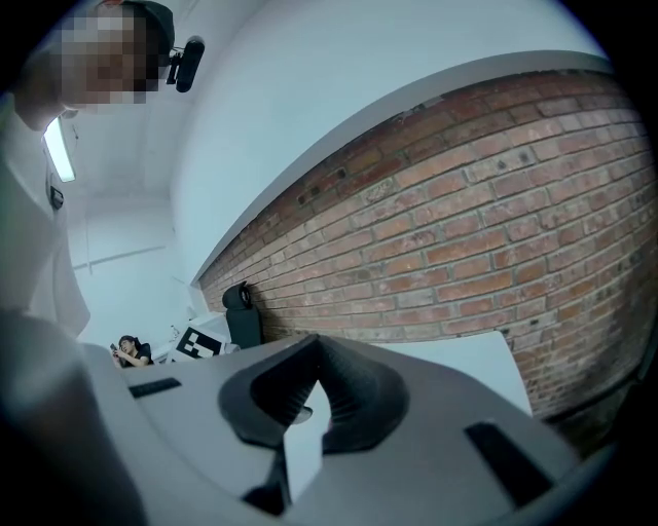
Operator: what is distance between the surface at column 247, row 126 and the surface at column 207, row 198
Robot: approx. 21.2 inches
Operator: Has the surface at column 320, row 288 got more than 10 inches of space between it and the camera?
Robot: yes
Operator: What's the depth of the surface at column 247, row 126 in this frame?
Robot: approx. 18.3 inches
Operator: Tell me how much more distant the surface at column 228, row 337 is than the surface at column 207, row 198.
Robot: approx. 8.2 inches
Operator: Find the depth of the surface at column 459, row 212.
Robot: approx. 12.8 inches
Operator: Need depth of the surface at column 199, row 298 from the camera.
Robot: approx. 69.9 inches
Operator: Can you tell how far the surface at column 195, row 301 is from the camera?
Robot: approx. 68.1 inches
